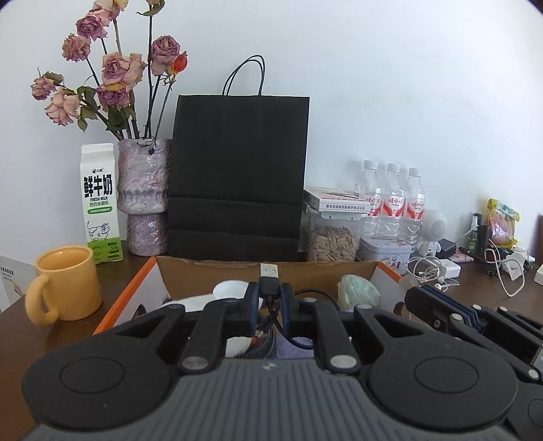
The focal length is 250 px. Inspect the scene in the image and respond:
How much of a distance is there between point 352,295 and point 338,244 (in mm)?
180

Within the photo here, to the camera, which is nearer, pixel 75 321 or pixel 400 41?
pixel 75 321

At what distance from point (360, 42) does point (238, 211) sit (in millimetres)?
520

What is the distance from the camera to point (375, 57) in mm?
492

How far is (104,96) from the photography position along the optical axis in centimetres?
31.8

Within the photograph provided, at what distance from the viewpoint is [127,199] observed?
0.440 meters

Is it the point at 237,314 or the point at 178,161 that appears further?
the point at 178,161

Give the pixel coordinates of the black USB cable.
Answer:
(268,281)

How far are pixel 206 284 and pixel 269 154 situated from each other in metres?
0.250

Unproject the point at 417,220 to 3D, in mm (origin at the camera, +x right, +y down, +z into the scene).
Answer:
(354, -15, 536)

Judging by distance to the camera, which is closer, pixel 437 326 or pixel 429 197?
pixel 437 326

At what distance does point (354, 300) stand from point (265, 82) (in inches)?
18.97

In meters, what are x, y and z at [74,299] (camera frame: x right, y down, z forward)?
(-0.253, 0.095, 0.246)

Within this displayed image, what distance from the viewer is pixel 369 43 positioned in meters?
0.482

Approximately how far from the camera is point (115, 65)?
0.950 ft

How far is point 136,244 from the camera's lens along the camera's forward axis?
1.573ft

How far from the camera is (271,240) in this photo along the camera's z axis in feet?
1.563

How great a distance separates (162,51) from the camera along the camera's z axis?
12.35 inches
